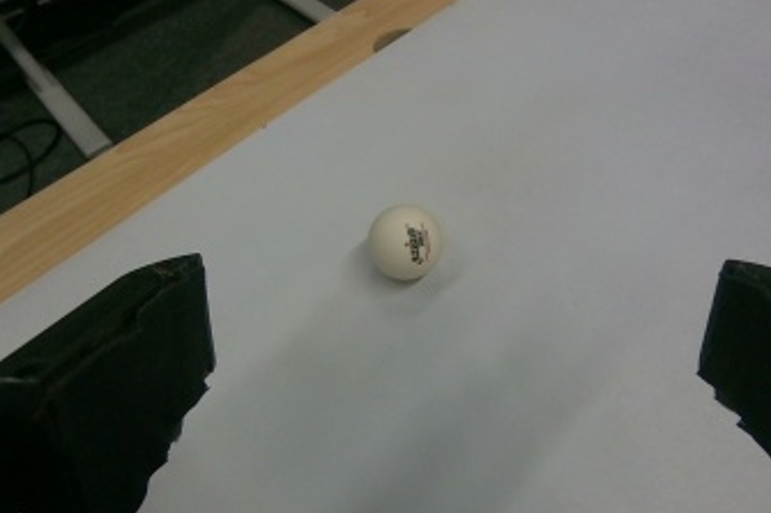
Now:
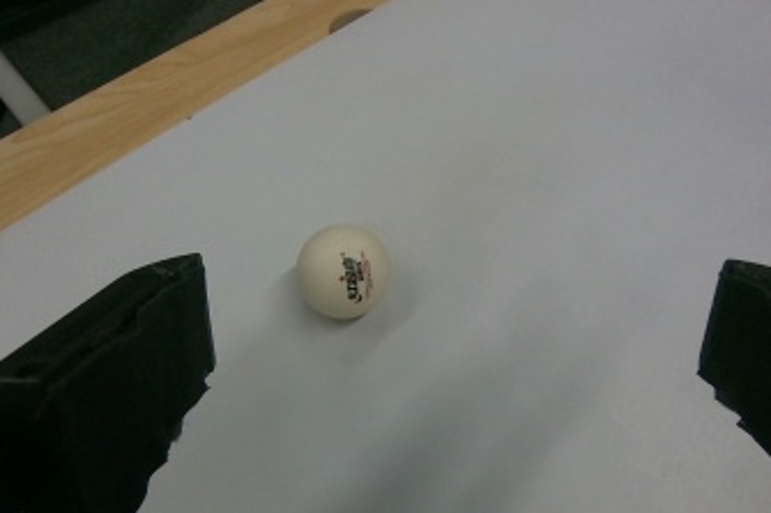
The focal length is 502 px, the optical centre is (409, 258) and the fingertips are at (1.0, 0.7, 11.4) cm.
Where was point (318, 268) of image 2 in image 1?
[386, 238]
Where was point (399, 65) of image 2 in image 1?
[438, 76]
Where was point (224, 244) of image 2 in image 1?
[304, 226]
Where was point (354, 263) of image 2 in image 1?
[416, 232]
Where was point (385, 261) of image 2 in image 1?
[439, 233]
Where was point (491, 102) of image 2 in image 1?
[518, 106]
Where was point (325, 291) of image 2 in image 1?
[392, 256]
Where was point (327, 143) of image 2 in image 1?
[382, 143]
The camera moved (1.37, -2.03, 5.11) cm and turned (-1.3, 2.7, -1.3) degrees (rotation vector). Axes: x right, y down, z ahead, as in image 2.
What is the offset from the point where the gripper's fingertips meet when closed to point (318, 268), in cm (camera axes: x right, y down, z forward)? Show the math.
In image 1: (386, 238)
Lens distortion: small
Without the rotation = (386, 238) rotated by (1.3, -2.7, 1.3) degrees = (363, 226)
Disparity in x = 363 - 318 = 45 px
Pixels from centre = 363 - 409 = -46 px
Depth = (focal length · move right - pixels from centre · move ahead) / disparity = (502 · 1.37 - (-46) · 5.11) / 45 = (687.74 - (-235.06)) / 45 = 922.8 / 45 = 20.5 cm
Right of the camera = (x - centre x) · depth / focal length = (318 - 409) · 20.5 / 502 = -3.7 cm
Down from the camera = (y - centre y) · depth / focal length = (268 - 258) · 20.5 / 502 = 0.4 cm
Offset = (right, down, depth) - fingertips = (-3.7, 0.4, 20.5) - (1.0, 0.7, 11.4) = (-4.7, -0.3, 9.1) cm
Between the fingers? no
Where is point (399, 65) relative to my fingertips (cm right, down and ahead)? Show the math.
In image 1: (438, 76)
Lens distortion: small
Without the rotation = (438, 76) rotated by (1.3, -2.7, 1.3) degrees = (419, 64)
Disparity in x = 419 - 399 = 20 px
Pixels from centre = 419 - 409 = 10 px
Depth = (focal length · move right - pixels from centre · move ahead) / disparity = (502 · 1.37 - 10 · 5.11) / 20 = (687.74 - 51.1) / 20 = 636.64 / 20 = 31.8 cm
Right of the camera = (x - centre x) · depth / focal length = (399 - 409) · 31.8 / 502 = -0.6 cm
Down from the camera = (y - centre y) · depth / focal length = (65 - 258) · 31.8 / 502 = -12.2 cm
Offset = (right, down, depth) - fingertips = (-0.6, -12.2, 31.8) - (1.0, 0.7, 11.4) = (-1.6, -12.9, 20.4) cm
Between the fingers? no
